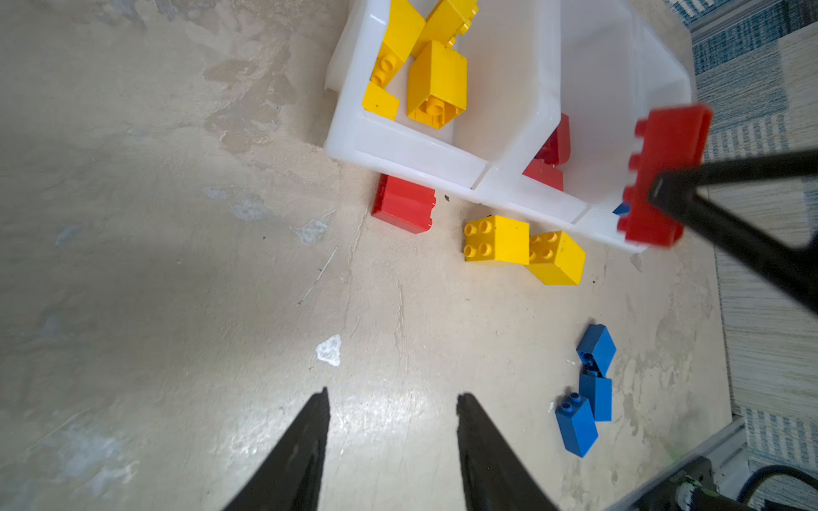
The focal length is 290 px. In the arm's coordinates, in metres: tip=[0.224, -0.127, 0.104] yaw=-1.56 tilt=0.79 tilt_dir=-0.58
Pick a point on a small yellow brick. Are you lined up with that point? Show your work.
Small yellow brick: at (436, 96)
Going straight down, the gripper lands at: (325, 361)
Offset right in the picture ≈ 0.058 m
Offset up in the picture ≈ 0.160 m
Picture right, in the arm's axes = (cos(yaw), sin(yaw)) = (cos(-1.56), sin(-1.56)) = (0.011, -1.000)
Picture up, in the arm's axes = (-sin(yaw), cos(yaw)) = (1.000, 0.011)
Move = offset right × picture right + offset up × picture up = 0.058 × (0.011, -1.000) + 0.160 × (1.000, 0.011) = (0.161, -0.056) m
Goal = tip + move = (0.224, -0.127) + (0.161, -0.056) = (0.385, -0.183) m
Distance to move = √(0.161² + (-0.056)²) = 0.170 m
Lined up (within 0.02 m)? 0.170 ≥ 0.02, so no
